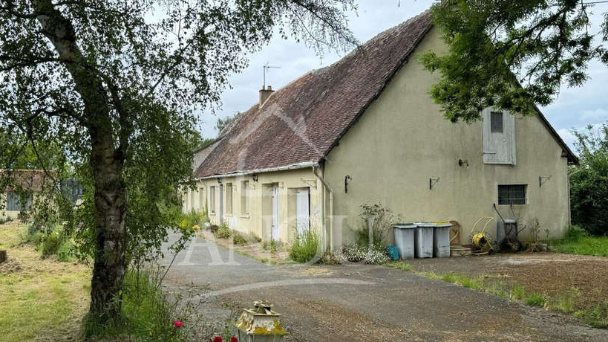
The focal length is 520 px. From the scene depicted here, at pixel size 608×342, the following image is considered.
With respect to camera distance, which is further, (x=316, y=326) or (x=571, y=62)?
(x=571, y=62)

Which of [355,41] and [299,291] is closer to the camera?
[355,41]

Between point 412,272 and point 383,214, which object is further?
point 383,214

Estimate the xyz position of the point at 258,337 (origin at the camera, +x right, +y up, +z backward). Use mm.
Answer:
(-263, -956, -2996)

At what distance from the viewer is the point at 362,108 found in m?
13.9

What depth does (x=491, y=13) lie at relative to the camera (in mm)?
7718

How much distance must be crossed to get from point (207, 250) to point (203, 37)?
11135mm

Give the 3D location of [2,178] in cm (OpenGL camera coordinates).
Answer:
(-337, -9, -556)

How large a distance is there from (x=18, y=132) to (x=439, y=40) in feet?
41.5

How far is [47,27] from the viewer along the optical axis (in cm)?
537

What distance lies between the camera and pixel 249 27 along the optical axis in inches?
210

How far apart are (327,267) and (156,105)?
8.03 meters

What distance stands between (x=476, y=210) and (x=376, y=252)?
4118mm

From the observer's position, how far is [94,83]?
506cm

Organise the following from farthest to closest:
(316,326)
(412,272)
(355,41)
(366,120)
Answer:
(366,120), (412,272), (316,326), (355,41)

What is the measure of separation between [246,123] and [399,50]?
12601 mm

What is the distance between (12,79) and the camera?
5080 mm

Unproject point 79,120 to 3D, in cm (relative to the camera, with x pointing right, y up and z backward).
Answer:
(-248, 56, -560)

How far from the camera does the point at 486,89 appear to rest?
9.88 m

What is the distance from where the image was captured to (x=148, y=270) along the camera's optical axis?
8516 mm

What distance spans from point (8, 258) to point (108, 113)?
9792 millimetres

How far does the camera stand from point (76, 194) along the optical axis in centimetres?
642

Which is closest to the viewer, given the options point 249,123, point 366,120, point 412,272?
point 412,272
